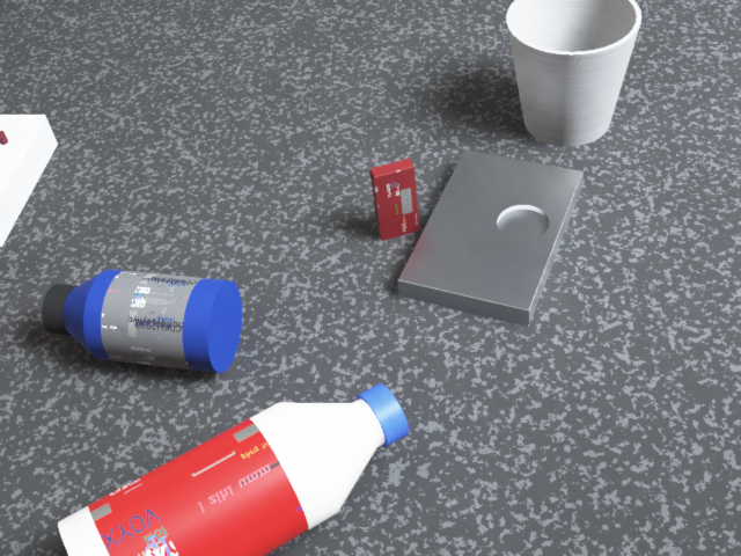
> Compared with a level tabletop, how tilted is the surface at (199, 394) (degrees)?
0°
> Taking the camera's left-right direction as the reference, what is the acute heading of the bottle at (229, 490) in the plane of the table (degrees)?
31°
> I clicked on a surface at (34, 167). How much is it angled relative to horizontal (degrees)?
90°
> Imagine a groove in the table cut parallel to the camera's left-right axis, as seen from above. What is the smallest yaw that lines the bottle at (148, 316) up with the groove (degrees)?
12°
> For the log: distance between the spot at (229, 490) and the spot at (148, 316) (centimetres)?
13.3 cm
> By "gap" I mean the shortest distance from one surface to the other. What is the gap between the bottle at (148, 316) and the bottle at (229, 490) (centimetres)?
5.6 cm
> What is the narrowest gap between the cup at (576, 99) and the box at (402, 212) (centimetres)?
10.6 cm
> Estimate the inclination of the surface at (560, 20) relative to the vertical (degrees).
9°
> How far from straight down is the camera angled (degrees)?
43°
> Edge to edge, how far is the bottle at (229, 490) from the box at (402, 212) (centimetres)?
14.0 cm
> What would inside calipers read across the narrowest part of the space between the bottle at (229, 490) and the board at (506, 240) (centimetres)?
9.1 cm
